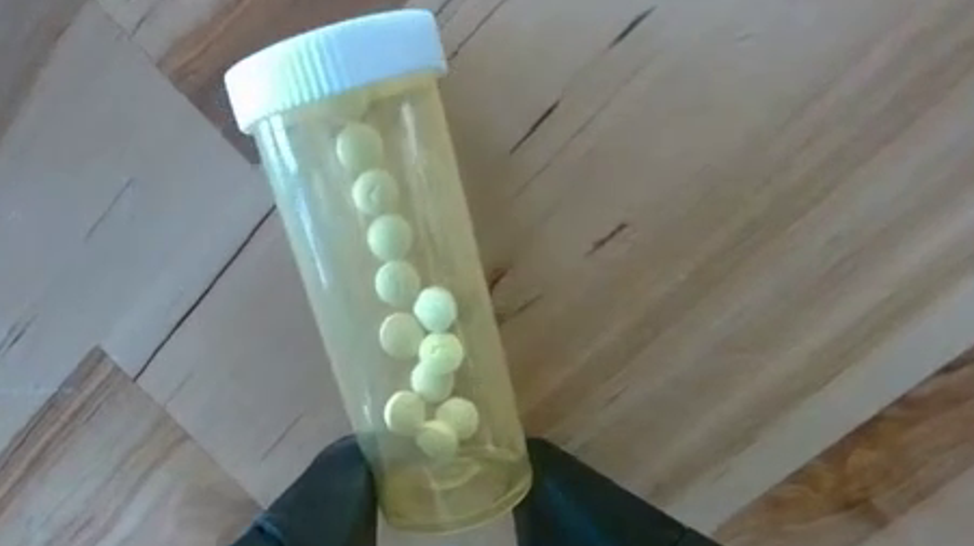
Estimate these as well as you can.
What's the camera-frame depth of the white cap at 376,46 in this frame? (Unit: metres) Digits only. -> 0.079
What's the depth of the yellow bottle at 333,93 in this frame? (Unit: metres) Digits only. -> 0.080
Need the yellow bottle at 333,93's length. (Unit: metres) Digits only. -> 0.063
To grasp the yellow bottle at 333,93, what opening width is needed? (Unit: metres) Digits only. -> 0.022
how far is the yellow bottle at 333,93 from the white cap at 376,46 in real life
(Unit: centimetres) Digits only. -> 0.7
